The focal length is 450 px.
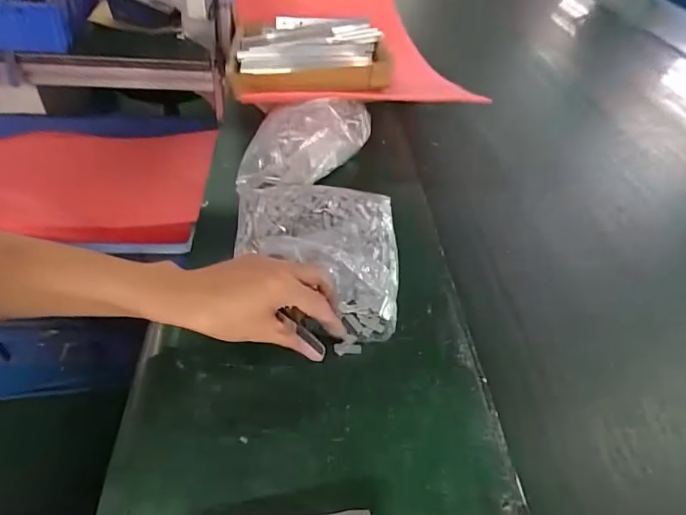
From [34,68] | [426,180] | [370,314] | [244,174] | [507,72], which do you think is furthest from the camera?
[507,72]

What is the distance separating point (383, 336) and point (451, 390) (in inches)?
3.07

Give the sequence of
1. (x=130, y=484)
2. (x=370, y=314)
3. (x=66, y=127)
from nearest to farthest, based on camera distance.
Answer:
(x=130, y=484) → (x=370, y=314) → (x=66, y=127)

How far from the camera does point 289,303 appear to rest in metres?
0.372

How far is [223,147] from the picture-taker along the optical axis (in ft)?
2.101

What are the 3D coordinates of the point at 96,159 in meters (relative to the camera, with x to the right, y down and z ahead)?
(-0.518, -0.205, 0.922)

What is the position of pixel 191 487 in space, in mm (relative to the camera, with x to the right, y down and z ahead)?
(-111, 167, 323)

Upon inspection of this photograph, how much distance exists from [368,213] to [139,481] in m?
0.337

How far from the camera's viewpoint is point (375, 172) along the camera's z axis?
0.631 metres

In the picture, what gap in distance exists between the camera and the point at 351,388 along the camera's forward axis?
38.8cm

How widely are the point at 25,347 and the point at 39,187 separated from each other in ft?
1.109

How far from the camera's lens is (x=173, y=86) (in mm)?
870

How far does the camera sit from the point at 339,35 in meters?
0.773

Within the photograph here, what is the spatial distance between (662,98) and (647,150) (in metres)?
0.194

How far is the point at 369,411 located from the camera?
1.229 ft

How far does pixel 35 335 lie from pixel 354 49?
2.506 feet

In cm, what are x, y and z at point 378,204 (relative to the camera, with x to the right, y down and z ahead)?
(4.2, -6.3, 53.4)

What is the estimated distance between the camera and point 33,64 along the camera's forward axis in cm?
78.0

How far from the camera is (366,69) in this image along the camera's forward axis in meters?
0.614

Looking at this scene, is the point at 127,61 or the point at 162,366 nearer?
the point at 162,366

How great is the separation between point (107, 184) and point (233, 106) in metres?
0.313

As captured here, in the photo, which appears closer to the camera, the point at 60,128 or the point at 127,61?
the point at 127,61

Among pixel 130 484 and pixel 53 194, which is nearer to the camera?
pixel 130 484
